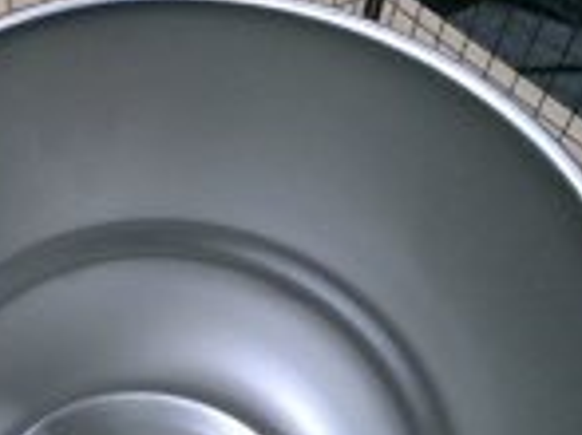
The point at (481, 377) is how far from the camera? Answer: 9.6cm.
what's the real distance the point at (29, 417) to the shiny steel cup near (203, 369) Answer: 2.6cm.
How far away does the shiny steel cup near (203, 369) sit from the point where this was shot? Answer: 12.2cm.
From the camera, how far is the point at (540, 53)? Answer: 156.8cm.
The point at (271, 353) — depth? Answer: 11.8cm.
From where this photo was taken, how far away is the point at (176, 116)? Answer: 9.8cm.
